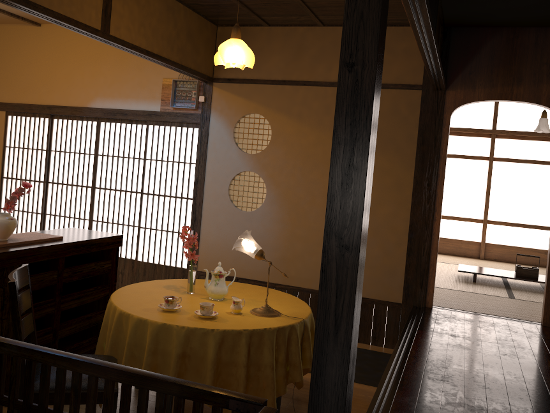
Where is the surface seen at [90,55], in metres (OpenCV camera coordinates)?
(-2.11, -1.73, 6.39)

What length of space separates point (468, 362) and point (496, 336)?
2.83ft

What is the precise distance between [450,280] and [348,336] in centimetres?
568

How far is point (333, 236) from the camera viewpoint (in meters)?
1.58

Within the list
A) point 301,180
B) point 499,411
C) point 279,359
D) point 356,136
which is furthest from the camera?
point 301,180

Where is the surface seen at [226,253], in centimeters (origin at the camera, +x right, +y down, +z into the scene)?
(-51, 49, 593)

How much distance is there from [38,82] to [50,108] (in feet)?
1.22

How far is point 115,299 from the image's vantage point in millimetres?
3549

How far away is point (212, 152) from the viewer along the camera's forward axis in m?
5.94

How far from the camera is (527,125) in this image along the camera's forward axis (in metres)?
12.8

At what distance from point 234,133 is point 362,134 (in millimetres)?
4429

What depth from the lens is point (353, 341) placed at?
161 centimetres

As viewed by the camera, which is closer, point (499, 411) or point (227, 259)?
point (499, 411)

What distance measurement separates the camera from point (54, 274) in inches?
149

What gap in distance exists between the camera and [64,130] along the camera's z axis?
8.96 meters

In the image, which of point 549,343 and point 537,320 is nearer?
point 549,343

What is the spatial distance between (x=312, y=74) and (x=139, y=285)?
2780 mm

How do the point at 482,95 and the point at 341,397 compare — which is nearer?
the point at 341,397

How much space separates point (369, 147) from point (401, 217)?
3.93 metres

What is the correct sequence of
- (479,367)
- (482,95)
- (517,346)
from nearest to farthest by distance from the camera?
(479,367) → (517,346) → (482,95)

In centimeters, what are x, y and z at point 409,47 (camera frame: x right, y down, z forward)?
(126, -149, 526)

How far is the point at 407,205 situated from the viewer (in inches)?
210

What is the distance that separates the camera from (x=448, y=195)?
13.2 m
